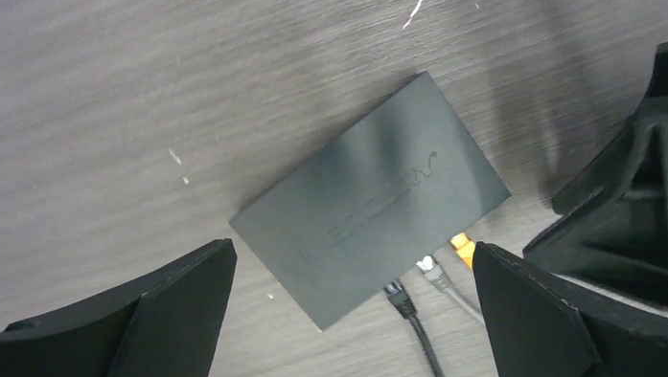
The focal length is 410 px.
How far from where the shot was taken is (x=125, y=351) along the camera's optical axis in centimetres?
8.2

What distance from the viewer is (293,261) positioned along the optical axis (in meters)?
0.277

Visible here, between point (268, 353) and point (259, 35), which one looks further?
point (268, 353)

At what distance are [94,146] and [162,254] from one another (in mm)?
86

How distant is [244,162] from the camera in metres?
0.290

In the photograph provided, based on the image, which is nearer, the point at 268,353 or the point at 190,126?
the point at 190,126

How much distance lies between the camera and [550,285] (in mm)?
95

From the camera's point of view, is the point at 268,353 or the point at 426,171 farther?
the point at 268,353

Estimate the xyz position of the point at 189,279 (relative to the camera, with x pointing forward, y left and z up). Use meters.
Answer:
(0.111, 0.038, -0.024)

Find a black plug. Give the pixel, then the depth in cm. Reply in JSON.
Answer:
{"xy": [398, 297], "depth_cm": 29.1}

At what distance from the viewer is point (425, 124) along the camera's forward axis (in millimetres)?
259

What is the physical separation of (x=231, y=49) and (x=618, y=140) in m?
0.246

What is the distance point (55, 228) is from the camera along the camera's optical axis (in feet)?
0.984

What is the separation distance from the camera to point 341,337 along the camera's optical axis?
0.313m

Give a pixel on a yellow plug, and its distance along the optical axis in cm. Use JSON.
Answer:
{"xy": [461, 247], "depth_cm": 28.2}

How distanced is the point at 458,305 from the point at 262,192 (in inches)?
6.64

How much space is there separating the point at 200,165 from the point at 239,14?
102 millimetres

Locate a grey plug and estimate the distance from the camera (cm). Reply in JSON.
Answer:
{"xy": [430, 271], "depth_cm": 29.2}

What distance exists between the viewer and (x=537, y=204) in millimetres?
292

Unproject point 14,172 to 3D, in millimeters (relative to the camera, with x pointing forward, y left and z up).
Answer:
(294, 216, 11)
